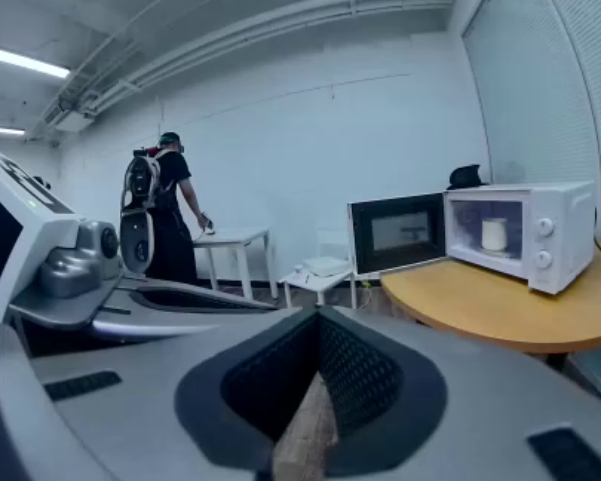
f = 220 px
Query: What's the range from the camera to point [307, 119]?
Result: The range from the camera to point [307, 119] is 217 centimetres.
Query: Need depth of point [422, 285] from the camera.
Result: Point [422, 285] has a depth from the camera of 62 centimetres.
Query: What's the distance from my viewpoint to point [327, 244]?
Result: Judging by eye, point [327, 244] is 196 centimetres from the camera.
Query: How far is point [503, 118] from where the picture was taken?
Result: The scene depth at point [503, 118] is 116 centimetres.
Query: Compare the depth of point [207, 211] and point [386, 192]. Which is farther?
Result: Depth comparison of point [207, 211] and point [386, 192]: the farther is point [207, 211].
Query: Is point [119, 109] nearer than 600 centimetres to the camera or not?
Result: Yes
